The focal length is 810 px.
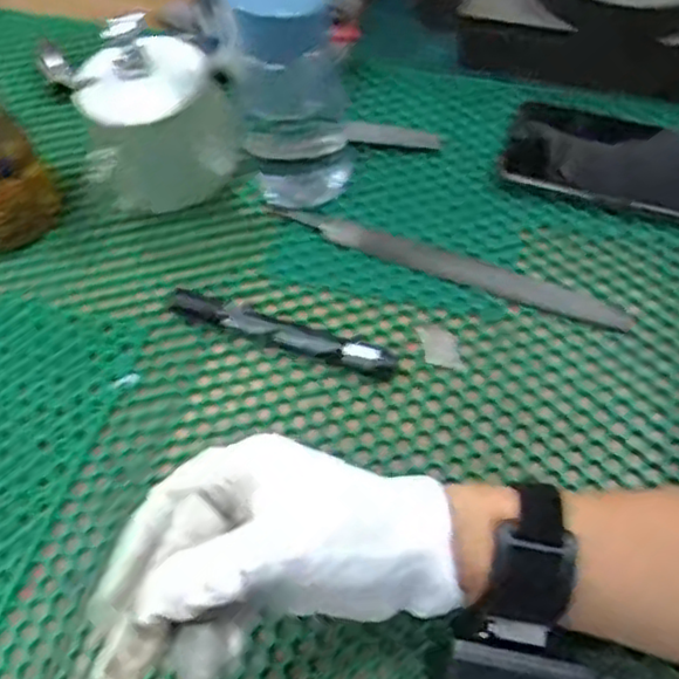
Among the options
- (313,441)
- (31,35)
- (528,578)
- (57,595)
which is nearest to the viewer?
(528,578)

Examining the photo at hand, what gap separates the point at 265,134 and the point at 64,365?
196 millimetres

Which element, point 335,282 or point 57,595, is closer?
point 57,595

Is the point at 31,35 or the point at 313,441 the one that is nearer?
the point at 313,441

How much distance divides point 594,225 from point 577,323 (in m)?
0.079

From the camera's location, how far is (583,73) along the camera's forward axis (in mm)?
591

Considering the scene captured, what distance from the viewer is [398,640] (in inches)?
15.62

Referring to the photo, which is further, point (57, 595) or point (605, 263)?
point (605, 263)

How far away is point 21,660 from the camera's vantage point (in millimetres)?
404

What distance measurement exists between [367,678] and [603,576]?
4.94 inches

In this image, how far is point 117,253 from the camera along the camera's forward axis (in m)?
0.538

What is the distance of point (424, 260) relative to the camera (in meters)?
0.515

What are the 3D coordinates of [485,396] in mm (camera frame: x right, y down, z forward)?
(85, 33, 470)

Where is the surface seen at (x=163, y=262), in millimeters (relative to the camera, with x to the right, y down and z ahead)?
(-115, -50, 535)

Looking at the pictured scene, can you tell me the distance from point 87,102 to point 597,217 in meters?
0.329

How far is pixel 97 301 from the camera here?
0.516 meters

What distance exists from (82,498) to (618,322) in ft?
1.066

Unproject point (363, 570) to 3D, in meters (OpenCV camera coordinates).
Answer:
(0.009, 0.089, 0.313)

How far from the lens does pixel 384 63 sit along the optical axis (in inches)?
23.90

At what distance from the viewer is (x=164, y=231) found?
54.5cm

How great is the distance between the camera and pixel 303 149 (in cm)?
54.7

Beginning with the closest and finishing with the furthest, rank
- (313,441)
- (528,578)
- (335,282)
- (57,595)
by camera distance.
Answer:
(528,578), (57,595), (313,441), (335,282)

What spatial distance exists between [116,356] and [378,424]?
0.162 m
